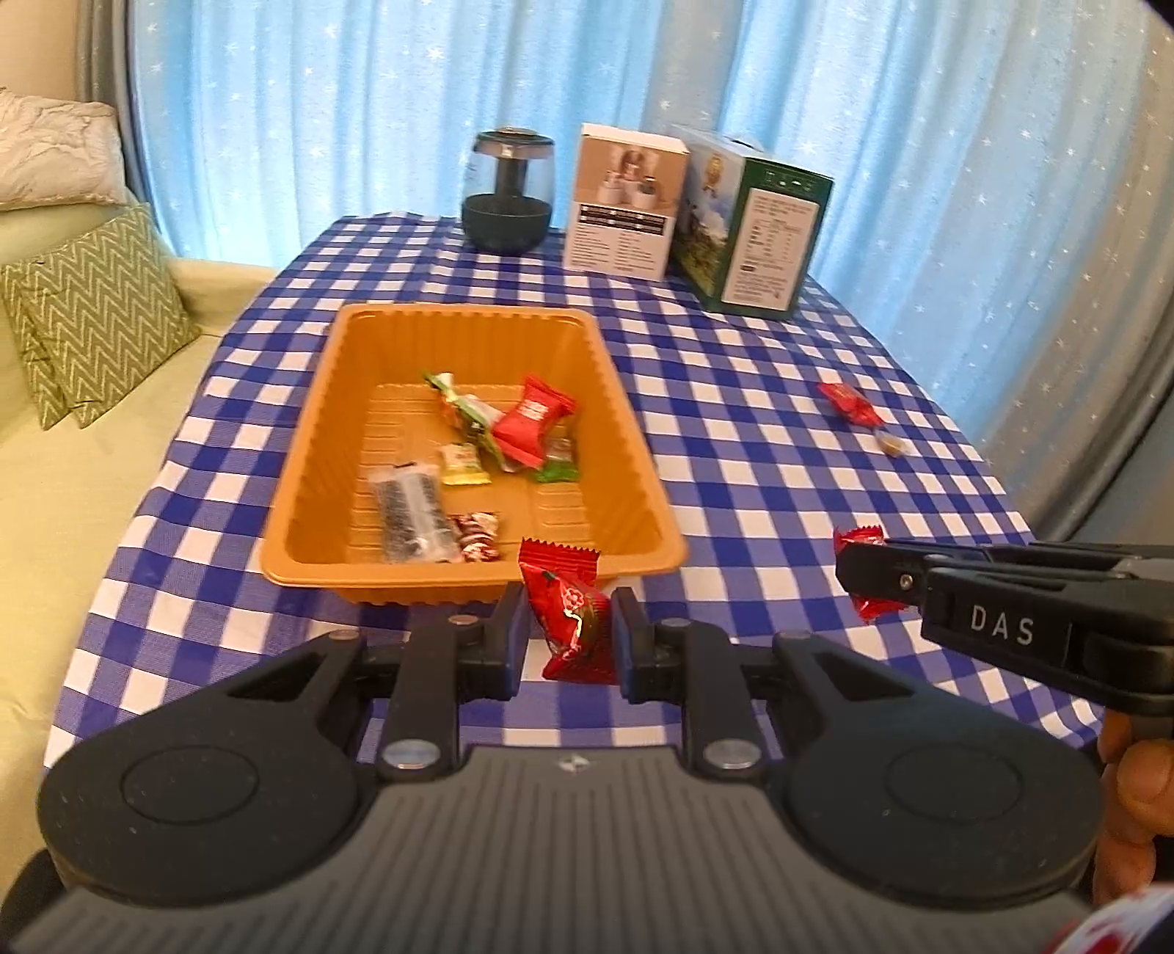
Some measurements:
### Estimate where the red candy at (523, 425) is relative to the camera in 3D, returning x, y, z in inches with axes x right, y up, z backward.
-1.4, 1.1, -15.1

